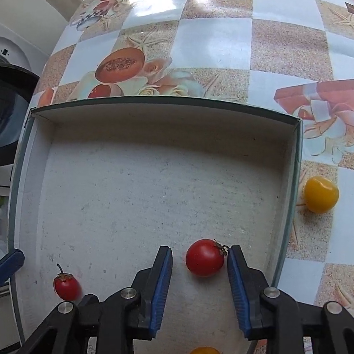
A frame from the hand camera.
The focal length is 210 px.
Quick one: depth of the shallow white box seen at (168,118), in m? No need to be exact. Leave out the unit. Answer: 0.13
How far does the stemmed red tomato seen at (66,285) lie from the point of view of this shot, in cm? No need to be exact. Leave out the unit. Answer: 13
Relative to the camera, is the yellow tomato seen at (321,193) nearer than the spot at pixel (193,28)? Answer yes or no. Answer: yes
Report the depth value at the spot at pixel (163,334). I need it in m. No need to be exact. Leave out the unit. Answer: 0.12
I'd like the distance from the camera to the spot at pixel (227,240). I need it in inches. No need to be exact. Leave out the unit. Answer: 5
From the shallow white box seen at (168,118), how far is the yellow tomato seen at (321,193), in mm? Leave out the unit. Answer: 101
